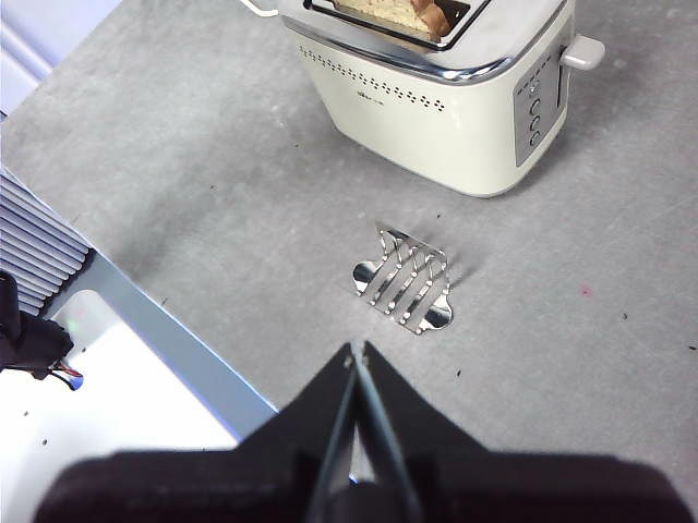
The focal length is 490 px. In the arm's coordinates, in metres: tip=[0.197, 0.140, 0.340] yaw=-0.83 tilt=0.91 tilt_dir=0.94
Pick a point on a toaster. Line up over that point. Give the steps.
Toaster: pixel (436, 76)
Where the gripper would land: (454, 492)
Offset right in the picture ≈ 0.024 m (measured parallel to the ground, though from here the point appears left of the landing spot)
Offset up in the picture ≈ 0.262 m
Picture right, in the arm's axes = (cos(yaw), sin(yaw)) = (cos(-0.83), sin(-0.83)) = (0.675, -0.738)
Picture up, in the arm's axes = (-sin(yaw), cos(yaw)) = (0.738, 0.675)
Move = offset right × picture right + offset up × picture up = 0.024 × (0.675, -0.738) + 0.262 × (0.738, 0.675) = (0.210, 0.159) m
Target = tip + move = (0.197, 0.140) + (0.210, 0.159) = (0.407, 0.299) m
Length of the move = √(0.210² + 0.159²) = 0.263 m
Lined up already (within 0.02 m)? 0.263 ≥ 0.02, so no
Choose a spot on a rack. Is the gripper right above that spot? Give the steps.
Rack: pixel (406, 286)
Where the gripper would land: (454, 492)
Offset right in the picture ≈ -0.030 m
Offset up in the picture ≈ 0.186 m
Picture right, in the arm's axes = (cos(yaw), sin(yaw)) = (cos(-0.83), sin(-0.83)) = (0.675, -0.738)
Picture up, in the arm's axes = (-sin(yaw), cos(yaw)) = (0.738, 0.675)
Move = offset right × picture right + offset up × picture up = -0.030 × (0.675, -0.738) + 0.186 × (0.738, 0.675) = (0.117, 0.148) m
Target = tip + move = (0.197, 0.140) + (0.117, 0.148) = (0.314, 0.288) m
Length of the move = √(0.117² + 0.148²) = 0.189 m
Lined up (within 0.02 m)? 0.189 ≥ 0.02, so no
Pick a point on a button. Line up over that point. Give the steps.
Button: pixel (534, 107)
Where the gripper would land: (454, 492)
Offset right in the picture ≈ 0.099 m
Offset up in the picture ≈ 0.278 m
Picture right, in the arm's axes = (cos(yaw), sin(yaw)) = (cos(-0.83), sin(-0.83)) = (0.675, -0.738)
Picture up, in the arm's axes = (-sin(yaw), cos(yaw)) = (0.738, 0.675)
Move = offset right × picture right + offset up × picture up = 0.099 × (0.675, -0.738) + 0.278 × (0.738, 0.675) = (0.272, 0.115) m
Target = tip + move = (0.197, 0.140) + (0.272, 0.115) = (0.469, 0.255) m
Length of the move = √(0.272² + 0.115²) = 0.295 m
Lined up already (within 0.02 m)? 0.295 ≥ 0.02, so no
